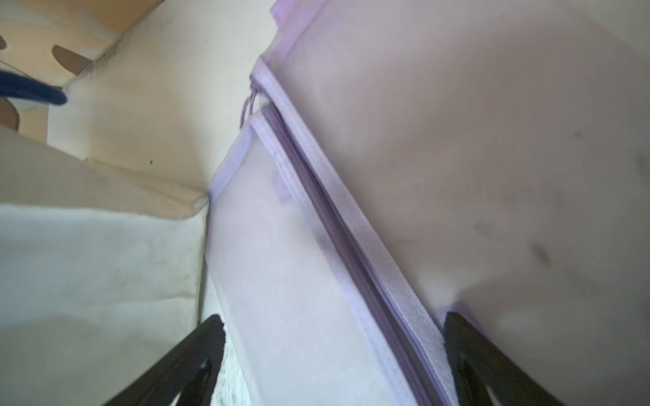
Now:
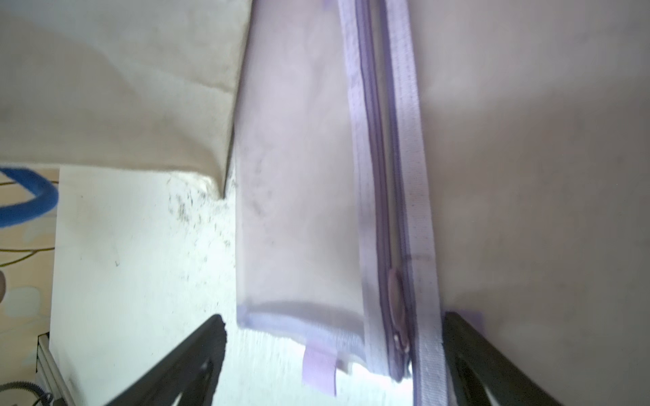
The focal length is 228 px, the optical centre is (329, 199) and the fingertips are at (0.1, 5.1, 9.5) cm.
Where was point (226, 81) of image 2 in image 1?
[188, 288]
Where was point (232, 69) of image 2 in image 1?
[192, 277]
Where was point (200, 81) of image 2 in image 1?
[163, 296]
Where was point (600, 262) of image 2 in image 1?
out of view
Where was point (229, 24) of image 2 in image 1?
[186, 239]
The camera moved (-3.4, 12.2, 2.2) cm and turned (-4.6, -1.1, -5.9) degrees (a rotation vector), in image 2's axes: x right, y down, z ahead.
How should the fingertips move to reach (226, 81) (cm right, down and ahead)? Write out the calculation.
In image 1: (188, 288)
Lens distortion: small
With the camera's turn undone = (188, 288) rotated by (4.6, 1.1, 5.9) degrees = (190, 253)
Parallax in y = 253 − 81 = 172 px
Pixels from centre = 253 − 199 = 54 px
Depth = (focal length × move down − pixels from centre × move ahead) / parallax = (228 × 12.2 − 54 × 2.2) / 172 = (2781.6 − 118.8) / 172 = 2662.8 / 172 = 15.5 cm
Right of the camera ≈ -7.1 cm
Down from the camera ≈ -7.5 cm
From the fingertips = (right, down, depth) − fingertips = (-7.1, -7.5, 15.5) − (0.1, 5.1, 9.5) = (-7.2, -12.6, 6.0) cm
Would the fingertips close on that exact spot? no
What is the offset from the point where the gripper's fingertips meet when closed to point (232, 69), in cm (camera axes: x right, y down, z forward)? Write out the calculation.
In image 1: (192, 277)
Lens distortion: small, but non-square pixels can throw off triangulation
Depth ≈ 15.5 cm
Right of the camera ≈ -6.7 cm
Down from the camera ≈ -8.3 cm
From the fingertips = (right, down, depth) − fingertips = (-6.7, -8.3, 15.5) − (0.1, 5.1, 9.5) = (-6.8, -13.4, 6.0) cm
Would the fingertips close on that exact spot? no
